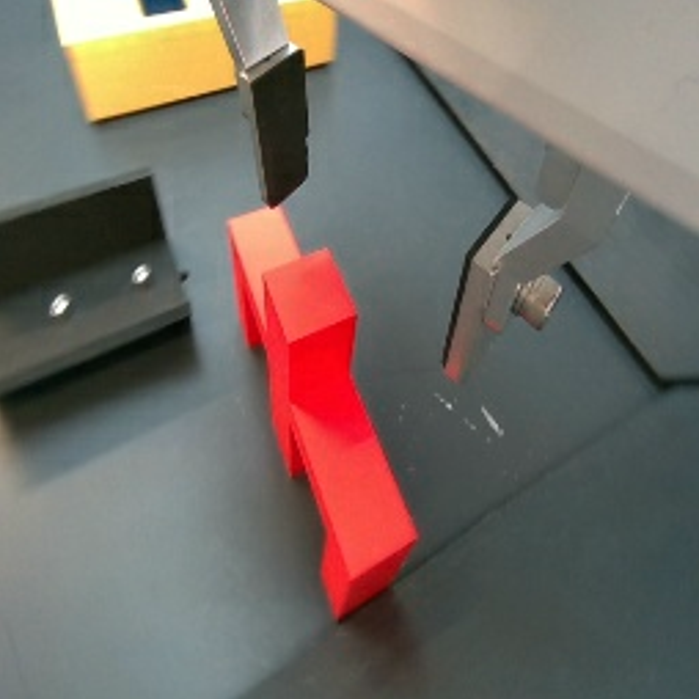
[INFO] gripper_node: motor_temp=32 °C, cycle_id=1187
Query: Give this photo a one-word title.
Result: Gripper
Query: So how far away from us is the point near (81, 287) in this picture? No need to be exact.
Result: 28 cm.
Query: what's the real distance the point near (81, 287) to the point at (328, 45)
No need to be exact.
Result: 29 cm.
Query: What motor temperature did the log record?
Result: The log recorded a motor temperature of 32 °C.
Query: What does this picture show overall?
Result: Two metal gripper fingers hang above a dark surface with an angular red block, a black bracket-like piece with two screws, and part of a yellow object in the background.
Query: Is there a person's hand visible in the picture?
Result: No, there isn't.
